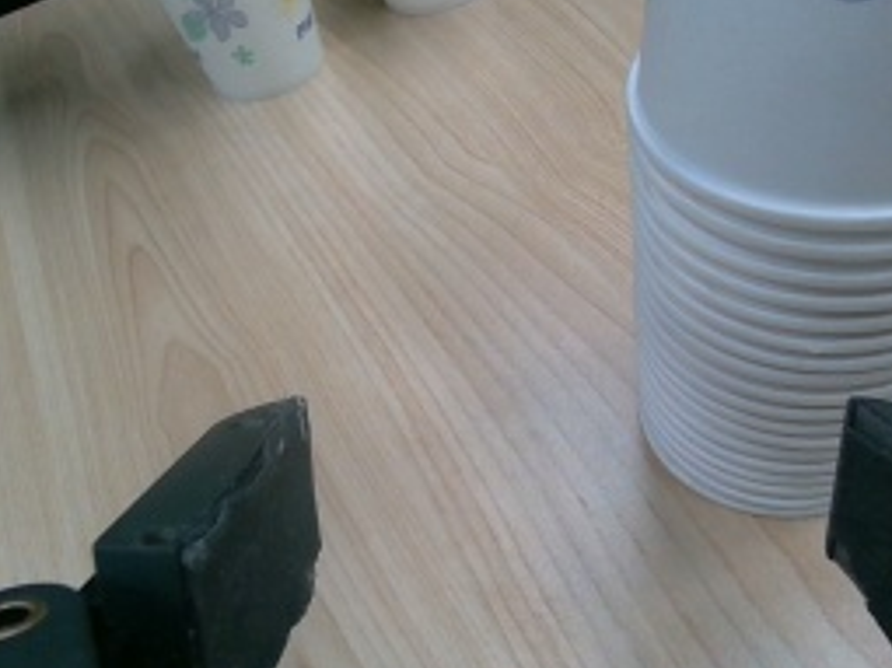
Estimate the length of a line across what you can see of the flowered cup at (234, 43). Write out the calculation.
Actual size ≈ 5.5 cm
Edges: (187, 43), (320, 43)
Size in pixels = 320 - 187 = 133 px
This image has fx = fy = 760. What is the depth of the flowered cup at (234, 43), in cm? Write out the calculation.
Distance from the camera = focal length × actual size / size in pixels = 760 × 5.5 / 133 = 31.4 cm
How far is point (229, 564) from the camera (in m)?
0.072
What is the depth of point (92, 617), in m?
0.066
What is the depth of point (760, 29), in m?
0.097
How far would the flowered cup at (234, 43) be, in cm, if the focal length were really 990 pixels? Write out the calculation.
Distance from the camera = focal length × actual size / size in pixels = 990 × 5.5 / 133 = 40.9 cm
